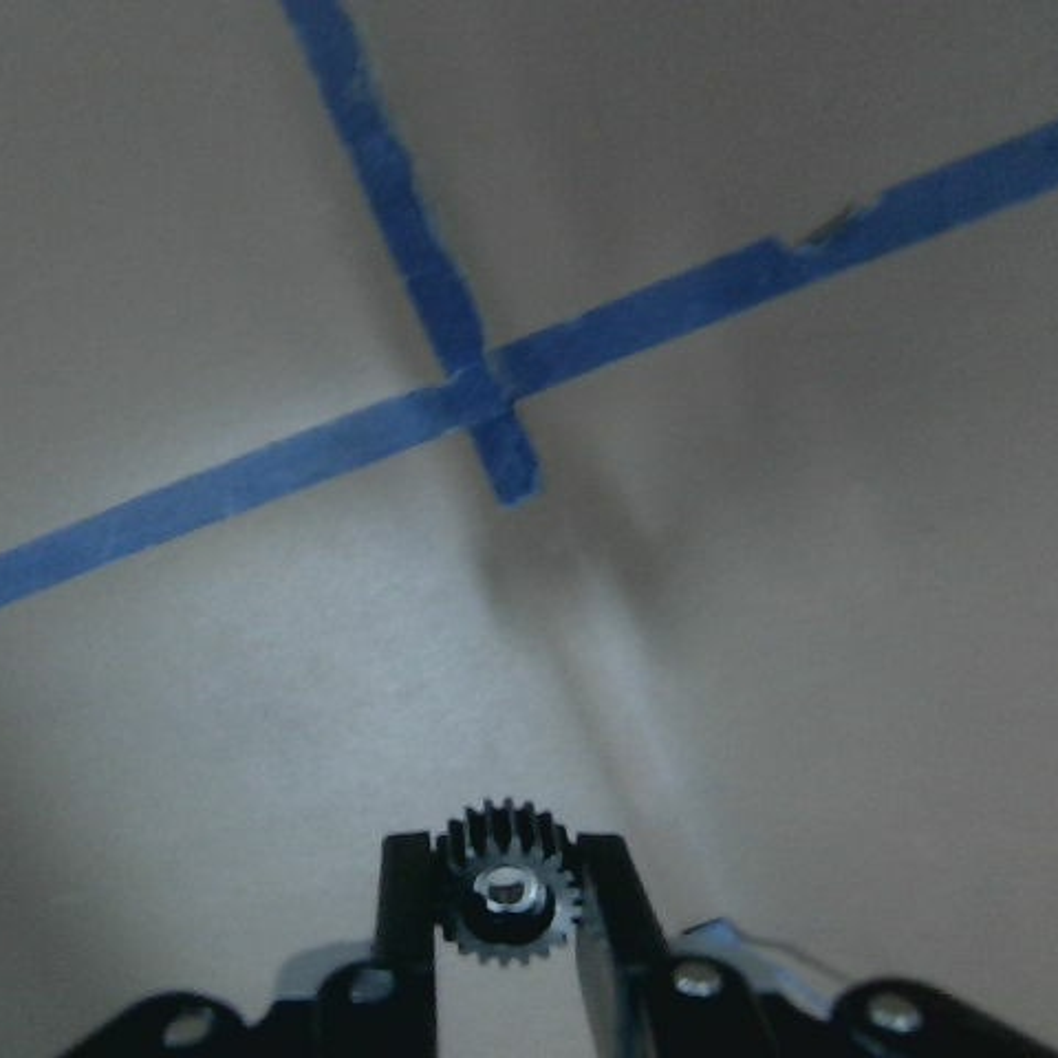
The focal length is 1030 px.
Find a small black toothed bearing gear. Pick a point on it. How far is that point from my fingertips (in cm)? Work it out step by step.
Where the fingertips would meet: pixel (503, 898), depth ~ 16.0 cm
Small black toothed bearing gear: pixel (508, 858), depth ~ 15.2 cm
Ahead = object depth - fingertip depth = 15.2 - 16.0 = -0.8 cm
Right of the fingertips ~ 0.0 cm
Down from the fingertips ~ -0.9 cm
Distance = sqrt(ahead**2 + right**2 + down**2) = sqrt((-0.8)**2 + 0.0**2 + (-0.9)**2) = 1.2 cm
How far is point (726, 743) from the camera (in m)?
0.201
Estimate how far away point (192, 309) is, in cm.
18.2
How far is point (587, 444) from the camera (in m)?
0.183
